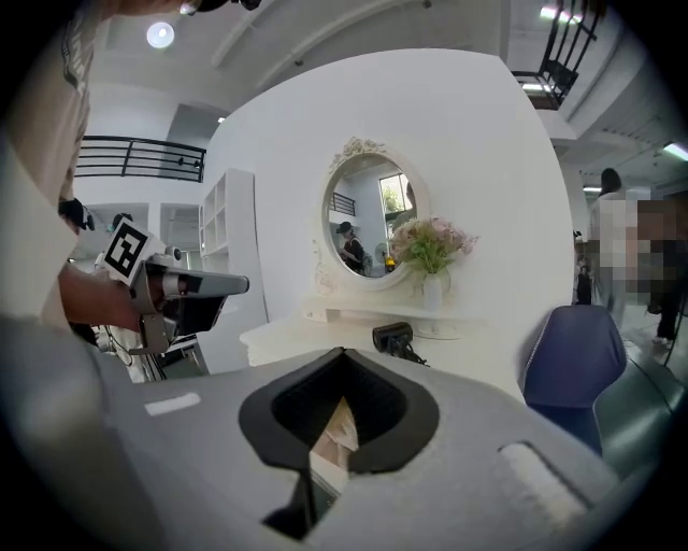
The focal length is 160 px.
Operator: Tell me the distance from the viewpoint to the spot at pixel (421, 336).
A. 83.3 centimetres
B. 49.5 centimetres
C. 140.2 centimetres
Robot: B.
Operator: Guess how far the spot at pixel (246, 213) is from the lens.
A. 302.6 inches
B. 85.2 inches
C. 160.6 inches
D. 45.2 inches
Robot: D.
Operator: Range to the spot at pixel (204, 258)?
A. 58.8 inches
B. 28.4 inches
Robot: A.
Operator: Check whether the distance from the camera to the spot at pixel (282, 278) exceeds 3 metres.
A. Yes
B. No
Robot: B.
